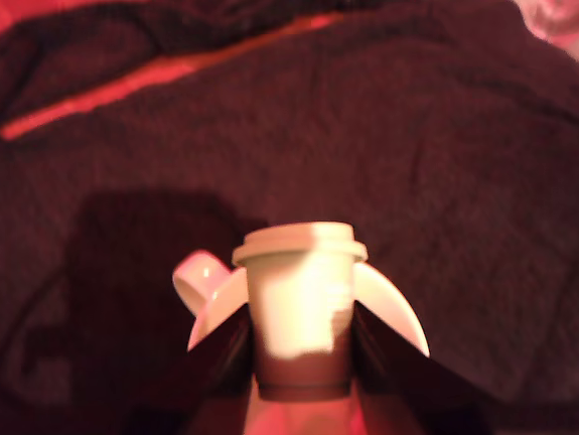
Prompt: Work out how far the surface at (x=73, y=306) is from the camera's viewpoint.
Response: The camera is 24 centimeters from the surface at (x=73, y=306).

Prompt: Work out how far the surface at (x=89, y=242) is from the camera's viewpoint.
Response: The camera is 26 centimeters from the surface at (x=89, y=242).

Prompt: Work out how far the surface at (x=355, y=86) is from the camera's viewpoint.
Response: The camera is 34 centimeters from the surface at (x=355, y=86).

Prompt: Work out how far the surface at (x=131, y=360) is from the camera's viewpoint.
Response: The camera is 23 centimeters from the surface at (x=131, y=360).

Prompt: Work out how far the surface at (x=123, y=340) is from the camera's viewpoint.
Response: The camera is 23 centimeters from the surface at (x=123, y=340).

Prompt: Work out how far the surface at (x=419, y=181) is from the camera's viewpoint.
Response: The camera is 29 centimeters from the surface at (x=419, y=181).

